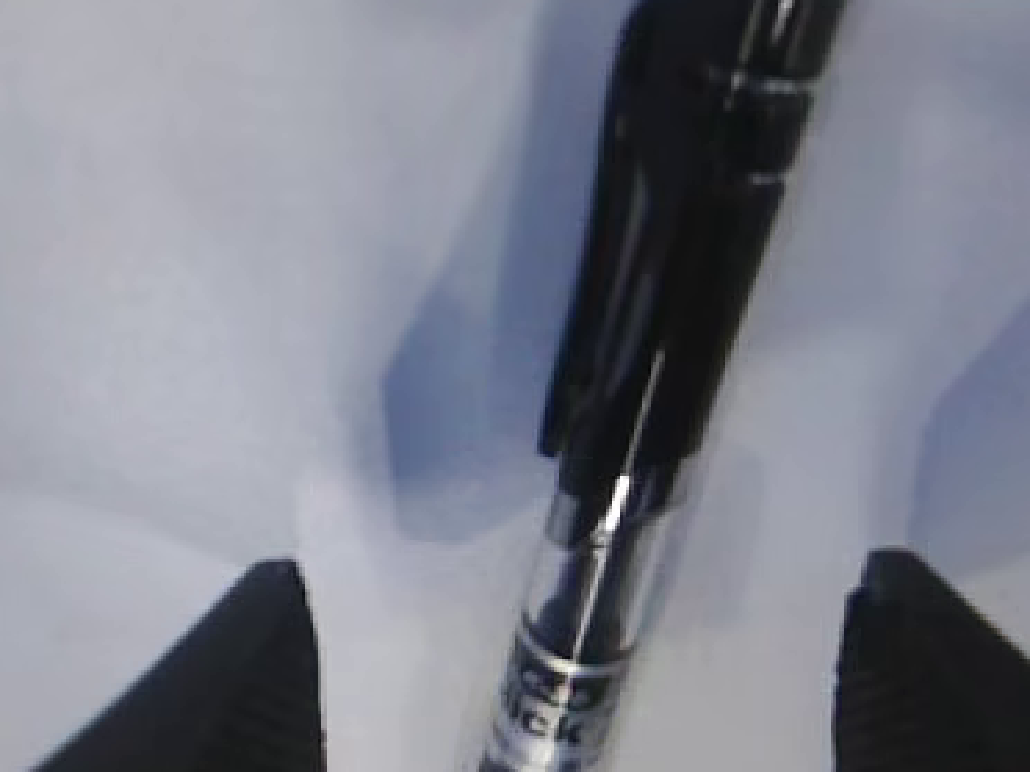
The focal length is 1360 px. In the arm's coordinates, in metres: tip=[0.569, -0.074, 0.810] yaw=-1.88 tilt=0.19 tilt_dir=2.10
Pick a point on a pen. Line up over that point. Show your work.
Pen: at (649, 419)
Going straight down, the gripper lands at: (572, 561)
Offset right in the image ≈ 0.006 m
Offset up in the image ≈ 0.017 m
Image right, in the arm's axes = (cos(yaw), sin(yaw)) = (cos(-1.88), sin(-1.88)) = (-0.304, -0.953)
Image up, in the arm's axes = (-sin(yaw), cos(yaw)) = (0.953, -0.304)
Move = offset right × image right + offset up × image up = 0.006 × (-0.304, -0.953) + 0.017 × (0.953, -0.304) = (0.014, -0.011) m
Target = tip + move = (0.569, -0.074) + (0.014, -0.011) = (0.583, -0.085) m
Length of the move = √(0.014² + (-0.011)²) = 0.018 m
Lined up before the move (within 0.02 m)? 0.018 < 0.02, so yes
